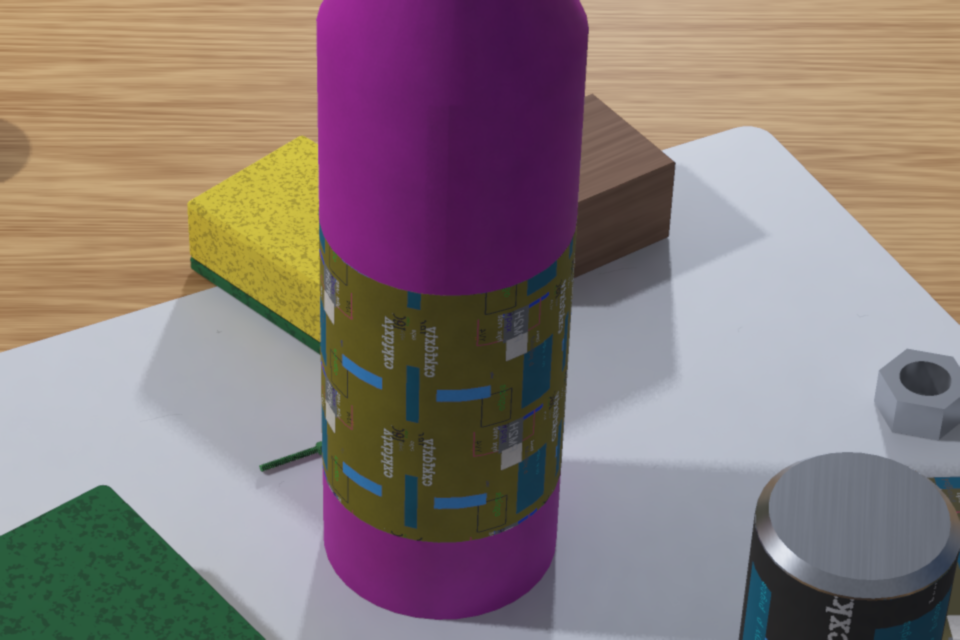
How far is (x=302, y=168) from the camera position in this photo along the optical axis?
1.159 metres

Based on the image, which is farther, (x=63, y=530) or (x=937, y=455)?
(x=937, y=455)

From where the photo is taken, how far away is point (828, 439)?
1.095m

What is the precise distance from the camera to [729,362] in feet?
3.701

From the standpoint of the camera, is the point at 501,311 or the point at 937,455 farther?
the point at 937,455

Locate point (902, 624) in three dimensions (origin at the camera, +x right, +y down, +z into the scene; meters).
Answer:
(0.133, 0.096, 0.878)

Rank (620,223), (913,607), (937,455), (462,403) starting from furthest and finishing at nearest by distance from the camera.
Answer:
(620,223) → (937,455) → (462,403) → (913,607)

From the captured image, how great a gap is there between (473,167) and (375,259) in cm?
5.4

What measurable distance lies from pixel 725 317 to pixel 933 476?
11.9 centimetres

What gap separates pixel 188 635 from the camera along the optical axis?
0.952 m

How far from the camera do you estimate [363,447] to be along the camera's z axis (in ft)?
3.193

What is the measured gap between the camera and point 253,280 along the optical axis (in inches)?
44.57

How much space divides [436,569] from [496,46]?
0.222 m

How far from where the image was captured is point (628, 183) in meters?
1.151

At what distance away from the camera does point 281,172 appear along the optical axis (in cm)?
115.6

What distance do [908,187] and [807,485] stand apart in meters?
0.350

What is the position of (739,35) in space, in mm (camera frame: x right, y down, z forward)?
(122, -133, 1305)
